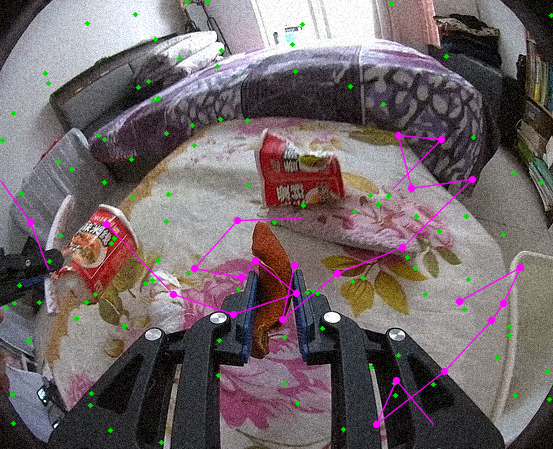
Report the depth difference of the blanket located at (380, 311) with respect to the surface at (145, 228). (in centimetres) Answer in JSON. {"answer_cm": -13.2}
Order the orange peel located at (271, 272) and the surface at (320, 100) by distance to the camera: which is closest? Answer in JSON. {"answer": "orange peel located at (271, 272)"}
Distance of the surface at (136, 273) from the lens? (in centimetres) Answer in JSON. {"answer_cm": 22.7}
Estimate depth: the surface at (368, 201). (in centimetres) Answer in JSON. {"answer_cm": 21.0}
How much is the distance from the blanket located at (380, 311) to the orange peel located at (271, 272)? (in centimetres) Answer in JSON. {"answer_cm": 10.0}
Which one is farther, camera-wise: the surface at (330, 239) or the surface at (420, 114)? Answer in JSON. {"answer": "surface at (420, 114)"}
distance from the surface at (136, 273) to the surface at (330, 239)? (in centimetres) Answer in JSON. {"answer_cm": 23.8}
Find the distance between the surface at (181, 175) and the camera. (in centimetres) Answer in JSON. {"answer_cm": 33.0}
